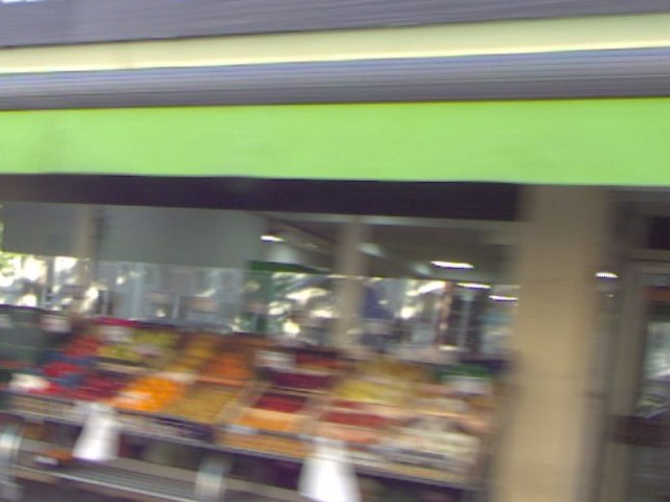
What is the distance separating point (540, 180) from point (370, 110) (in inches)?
32.3

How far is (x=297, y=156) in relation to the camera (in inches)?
195

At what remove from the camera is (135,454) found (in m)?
7.80

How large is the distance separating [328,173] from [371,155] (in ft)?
0.70

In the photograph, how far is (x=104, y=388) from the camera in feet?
23.2

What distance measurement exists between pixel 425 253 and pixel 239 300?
5505 millimetres

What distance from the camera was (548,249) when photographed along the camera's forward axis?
6.87 meters

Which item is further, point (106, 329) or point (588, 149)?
point (106, 329)

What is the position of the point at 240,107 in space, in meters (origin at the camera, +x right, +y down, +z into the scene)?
(-0.47, -0.67, 5.09)

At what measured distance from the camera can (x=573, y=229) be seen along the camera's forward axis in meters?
6.80

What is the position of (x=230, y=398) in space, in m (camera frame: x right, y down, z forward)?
(-0.70, 0.95, 6.89)

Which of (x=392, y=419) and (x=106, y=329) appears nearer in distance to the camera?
(x=392, y=419)

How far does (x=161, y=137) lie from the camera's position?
5.23 metres

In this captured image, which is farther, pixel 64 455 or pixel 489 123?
pixel 64 455

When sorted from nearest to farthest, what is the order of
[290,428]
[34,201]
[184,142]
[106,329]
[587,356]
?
[184,142]
[290,428]
[587,356]
[106,329]
[34,201]

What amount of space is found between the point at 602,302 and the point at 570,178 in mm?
2674

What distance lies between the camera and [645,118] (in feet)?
14.7

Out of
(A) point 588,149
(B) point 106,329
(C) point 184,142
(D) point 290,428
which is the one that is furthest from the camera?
(B) point 106,329

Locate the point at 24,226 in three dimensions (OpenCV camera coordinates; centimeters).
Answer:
(-285, -24, 927)

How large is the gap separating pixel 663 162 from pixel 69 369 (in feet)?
14.7

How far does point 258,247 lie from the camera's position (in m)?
13.9

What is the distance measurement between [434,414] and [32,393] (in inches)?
109

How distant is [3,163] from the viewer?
18.3ft
